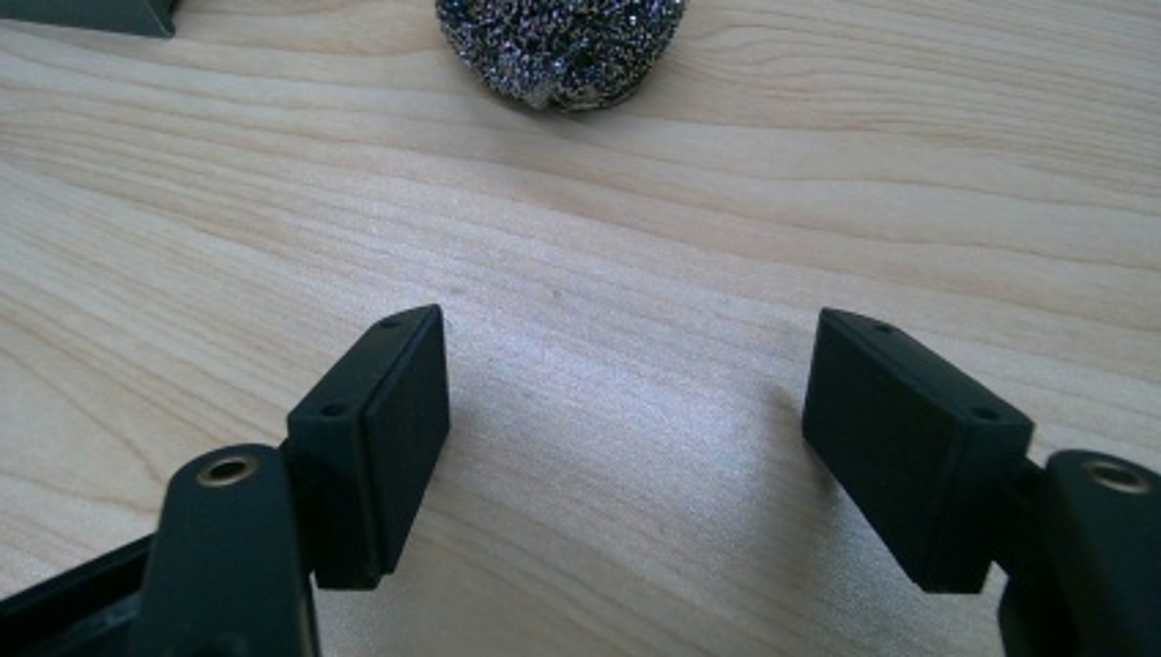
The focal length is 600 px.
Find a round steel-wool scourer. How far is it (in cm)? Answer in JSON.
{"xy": [562, 53], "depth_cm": 12.2}
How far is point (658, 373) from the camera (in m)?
0.110
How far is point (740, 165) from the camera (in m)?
0.135
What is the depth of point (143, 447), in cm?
10.3
